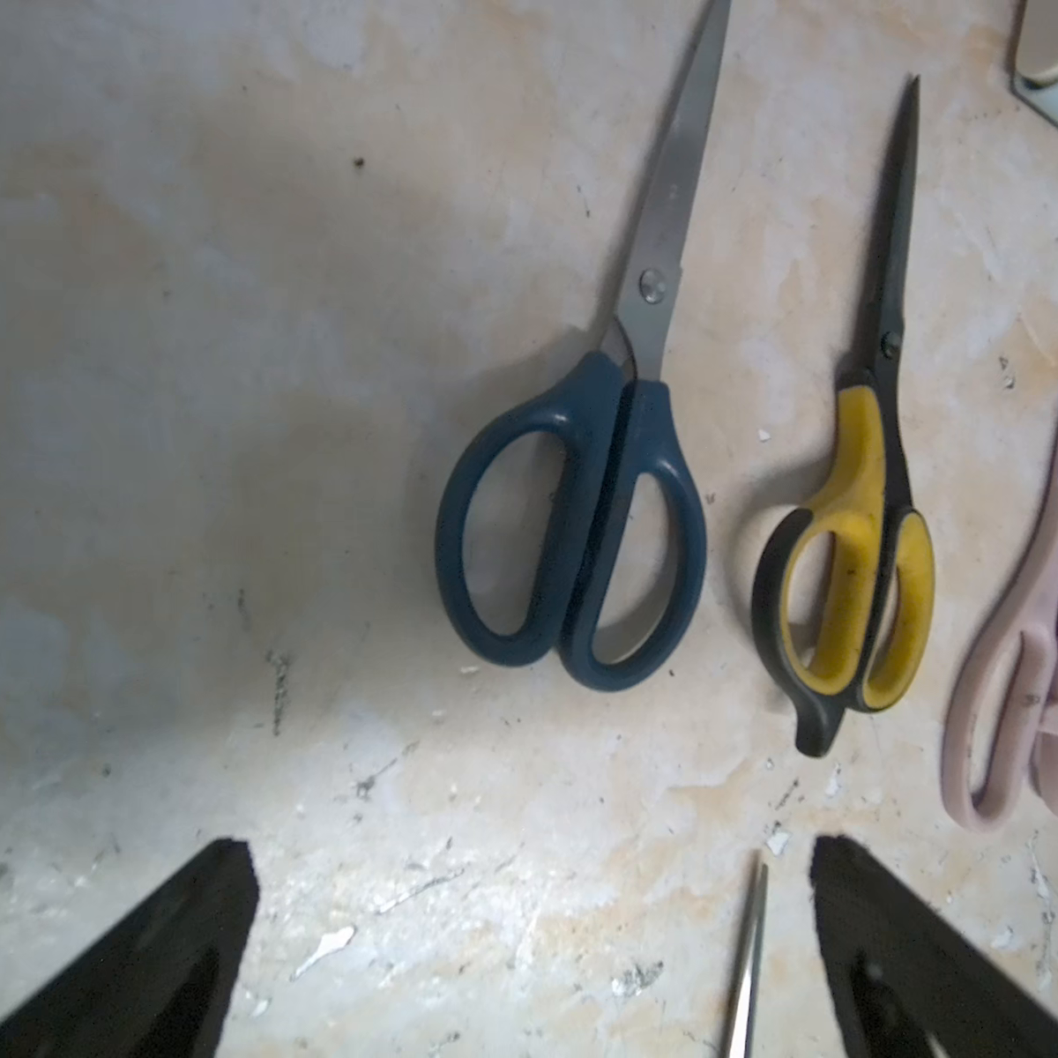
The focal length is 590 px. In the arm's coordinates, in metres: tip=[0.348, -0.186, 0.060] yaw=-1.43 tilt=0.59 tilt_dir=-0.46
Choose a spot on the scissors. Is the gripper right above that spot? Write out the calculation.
Scissors: pixel (602, 413)
Spot straight below the gripper: (480, 763)
Error right in the picture ≈ 0.025 m
Error up in the picture ≈ 0.075 m
Picture right, in the arm's axes = (cos(yaw), sin(yaw)) = (cos(-1.43), sin(-1.43)) = (0.140, -0.990)
Picture up, in the arm's axes = (-sin(yaw), cos(yaw)) = (0.990, 0.140)
Move = error right · picture right + error up · picture up = 0.025 · (0.140, -0.990) + 0.075 · (0.990, 0.140) = (0.078, -0.014) m
Goal = tip + move = (0.348, -0.186) + (0.078, -0.014) = (0.426, -0.200) m
Distance to move = √(0.078² + (-0.014)²) = 0.079 m
Lined up (within 0.02 m)? 0.079 ≥ 0.02, so no
